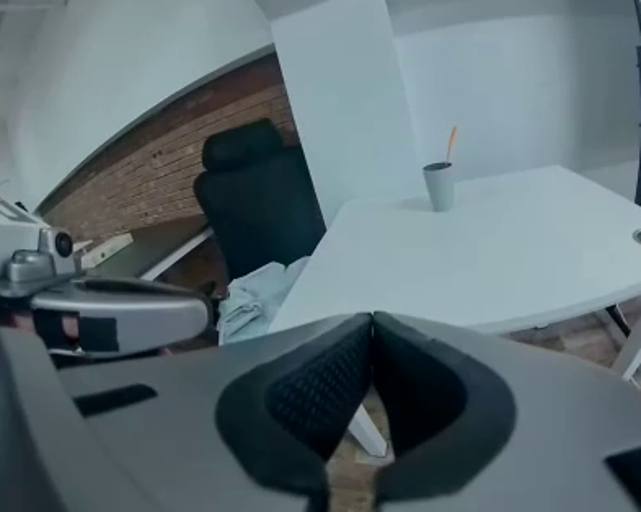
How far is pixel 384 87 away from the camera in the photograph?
63.0 centimetres

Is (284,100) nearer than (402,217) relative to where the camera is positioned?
No

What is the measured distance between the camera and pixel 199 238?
1219mm

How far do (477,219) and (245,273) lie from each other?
35.93 inches

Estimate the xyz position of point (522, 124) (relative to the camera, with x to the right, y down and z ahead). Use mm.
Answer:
(765, -475, 645)

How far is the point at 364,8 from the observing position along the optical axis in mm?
507

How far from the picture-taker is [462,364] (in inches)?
2.45

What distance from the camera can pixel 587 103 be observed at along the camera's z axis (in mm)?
479

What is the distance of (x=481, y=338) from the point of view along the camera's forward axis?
0.07 m

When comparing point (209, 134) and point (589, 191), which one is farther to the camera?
point (209, 134)

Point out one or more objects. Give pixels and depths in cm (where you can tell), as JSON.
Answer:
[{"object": "cup", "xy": [437, 183], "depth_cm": 53.3}, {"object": "stick", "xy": [452, 141]}]

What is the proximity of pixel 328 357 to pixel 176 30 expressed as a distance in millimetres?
1398

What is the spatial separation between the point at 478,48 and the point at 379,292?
921 mm

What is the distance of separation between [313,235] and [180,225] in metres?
0.86

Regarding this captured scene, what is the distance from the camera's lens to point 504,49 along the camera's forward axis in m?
0.52

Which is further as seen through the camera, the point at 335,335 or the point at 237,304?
the point at 237,304

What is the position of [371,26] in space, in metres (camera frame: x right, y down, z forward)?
(0.123, -0.691, 0.535)

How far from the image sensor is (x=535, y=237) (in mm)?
361
